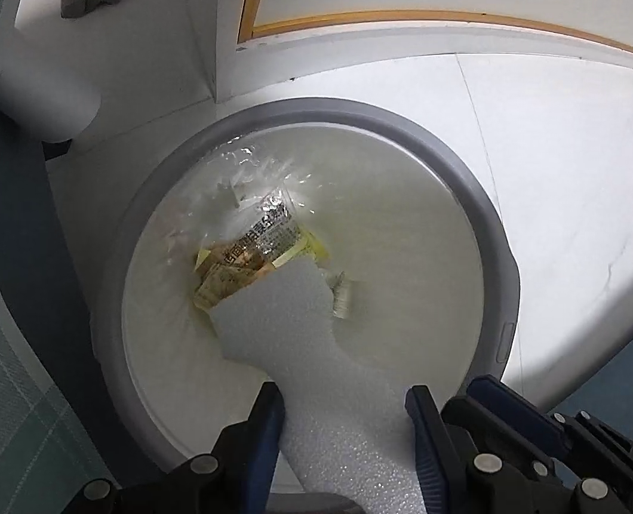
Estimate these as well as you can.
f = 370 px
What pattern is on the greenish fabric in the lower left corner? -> Thin, pale crossing lines, like a check.
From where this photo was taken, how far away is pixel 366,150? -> Pixel 366,150 sits about 16.7 centimetres away.
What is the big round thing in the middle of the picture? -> It is a bin with a grey rim, seen from above.
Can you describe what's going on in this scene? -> A black gripper is holding a piece of white foam over an open round bin with some crumpled wrappers inside. The bin stands on a pale tiled floor, with a wood-trimmed panel behind it and dark and greenish fabric at the left.
